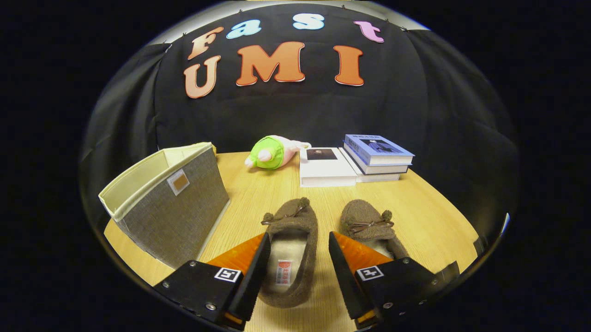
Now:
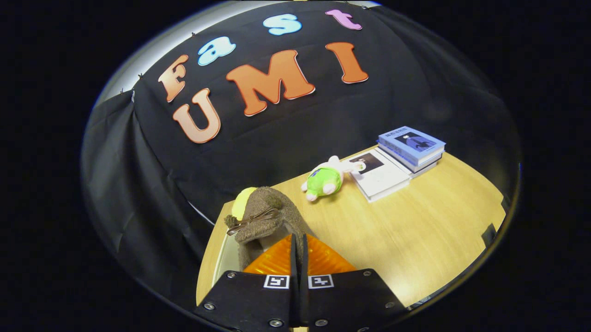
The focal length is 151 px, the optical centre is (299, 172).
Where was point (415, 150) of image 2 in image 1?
[373, 150]
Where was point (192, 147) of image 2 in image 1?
[184, 99]
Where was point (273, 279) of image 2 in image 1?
on the gripper
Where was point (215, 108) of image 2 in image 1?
[217, 72]
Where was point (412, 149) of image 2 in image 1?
[370, 148]
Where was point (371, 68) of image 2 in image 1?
[371, 77]
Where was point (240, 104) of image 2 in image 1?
[237, 74]
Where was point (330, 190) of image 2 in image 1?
[263, 157]
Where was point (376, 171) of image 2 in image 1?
[325, 161]
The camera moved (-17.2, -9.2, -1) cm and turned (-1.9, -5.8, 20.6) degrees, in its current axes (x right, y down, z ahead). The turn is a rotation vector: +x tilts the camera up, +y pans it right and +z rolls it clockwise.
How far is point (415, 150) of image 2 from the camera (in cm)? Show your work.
In image 1: (373, 150)
Lens distortion: too large to triangulate
Estimated depth ≈ 40.7 cm
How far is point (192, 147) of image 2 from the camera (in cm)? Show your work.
In image 1: (184, 99)
Lens distortion: too large to triangulate
Estimated depth ≈ 72.7 cm
